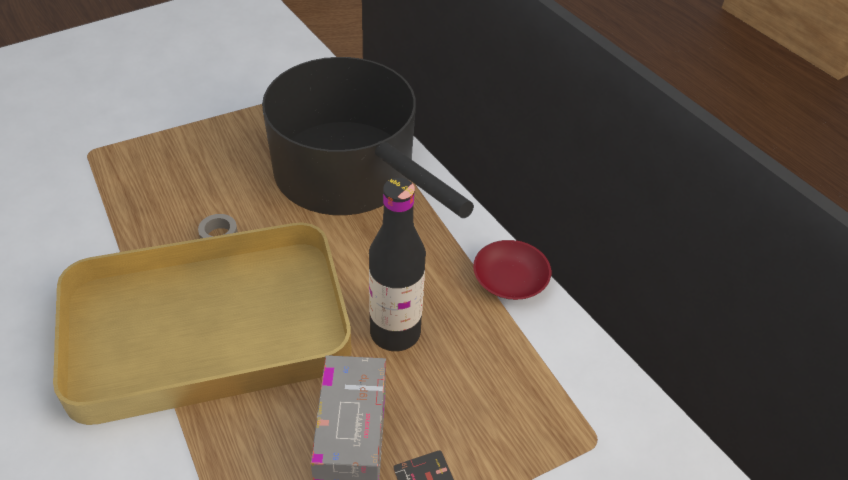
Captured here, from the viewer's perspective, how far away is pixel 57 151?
111.9 cm

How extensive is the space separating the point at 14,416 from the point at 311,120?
0.554m

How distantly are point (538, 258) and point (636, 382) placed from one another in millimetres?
196

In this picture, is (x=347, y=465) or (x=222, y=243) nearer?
(x=347, y=465)

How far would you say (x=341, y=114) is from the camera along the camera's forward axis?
3.838 ft

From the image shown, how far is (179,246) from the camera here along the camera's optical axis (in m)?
0.959

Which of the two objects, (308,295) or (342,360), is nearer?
(342,360)

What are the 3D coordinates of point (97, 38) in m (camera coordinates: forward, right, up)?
(1.308, -0.540, 0.333)

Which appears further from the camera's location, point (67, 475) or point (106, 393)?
point (106, 393)

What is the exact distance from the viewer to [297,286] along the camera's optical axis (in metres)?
0.966

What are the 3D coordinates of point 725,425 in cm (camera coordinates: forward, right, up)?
(118.5, 45.1, -27.8)

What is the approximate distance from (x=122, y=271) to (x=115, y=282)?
1.5 centimetres

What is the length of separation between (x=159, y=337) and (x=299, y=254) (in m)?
0.197

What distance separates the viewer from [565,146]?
125.0 centimetres

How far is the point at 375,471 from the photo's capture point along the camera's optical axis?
2.425ft

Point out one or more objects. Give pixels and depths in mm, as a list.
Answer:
- bottle (396, 271): 808 mm
- box (350, 419): 763 mm

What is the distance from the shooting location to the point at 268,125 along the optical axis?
1.002 m

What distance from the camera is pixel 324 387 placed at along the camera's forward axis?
786mm
